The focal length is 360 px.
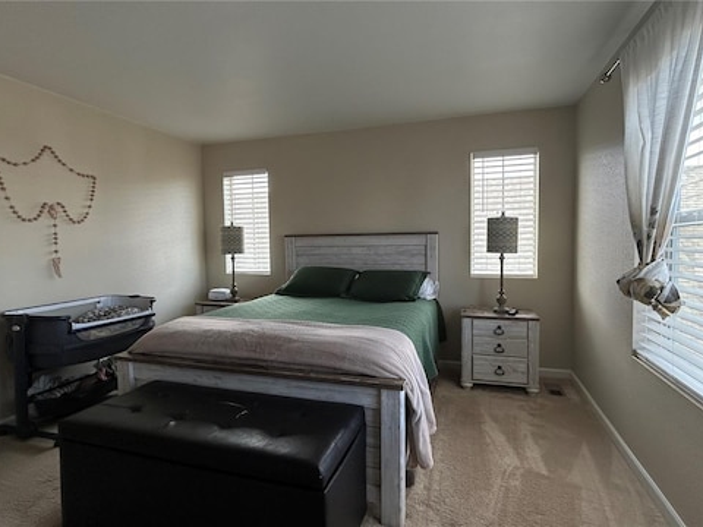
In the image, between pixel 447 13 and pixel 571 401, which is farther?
pixel 571 401

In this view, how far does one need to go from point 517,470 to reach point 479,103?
8.72 ft

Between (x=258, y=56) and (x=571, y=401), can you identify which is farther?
(x=571, y=401)

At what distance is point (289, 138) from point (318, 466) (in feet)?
11.1

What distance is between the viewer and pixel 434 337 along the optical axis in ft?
9.28

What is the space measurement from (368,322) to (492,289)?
165cm

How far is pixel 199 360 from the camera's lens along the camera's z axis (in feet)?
6.06

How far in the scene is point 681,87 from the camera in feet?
4.50

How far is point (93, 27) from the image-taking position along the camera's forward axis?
191 centimetres

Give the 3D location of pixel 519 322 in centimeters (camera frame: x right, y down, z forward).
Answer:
(134, 47, 283)

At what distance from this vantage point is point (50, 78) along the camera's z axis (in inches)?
98.4

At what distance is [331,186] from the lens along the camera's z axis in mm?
3729

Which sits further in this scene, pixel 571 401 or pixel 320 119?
pixel 320 119

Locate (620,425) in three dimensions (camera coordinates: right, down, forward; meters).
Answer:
(1.56, 0.94, 2.06)

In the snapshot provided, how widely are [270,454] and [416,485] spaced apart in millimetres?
949

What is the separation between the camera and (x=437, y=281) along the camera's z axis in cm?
337

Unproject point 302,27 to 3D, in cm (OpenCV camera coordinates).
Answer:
(-26, -124, 190)

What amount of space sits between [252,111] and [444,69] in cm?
166

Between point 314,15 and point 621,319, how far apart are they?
238cm

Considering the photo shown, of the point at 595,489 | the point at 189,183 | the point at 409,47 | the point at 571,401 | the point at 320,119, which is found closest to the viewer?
the point at 595,489

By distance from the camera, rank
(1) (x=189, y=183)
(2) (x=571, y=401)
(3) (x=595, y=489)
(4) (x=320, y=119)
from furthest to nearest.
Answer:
(1) (x=189, y=183), (4) (x=320, y=119), (2) (x=571, y=401), (3) (x=595, y=489)

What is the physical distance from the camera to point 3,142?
246 centimetres

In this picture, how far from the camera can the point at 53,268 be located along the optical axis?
2.77 metres
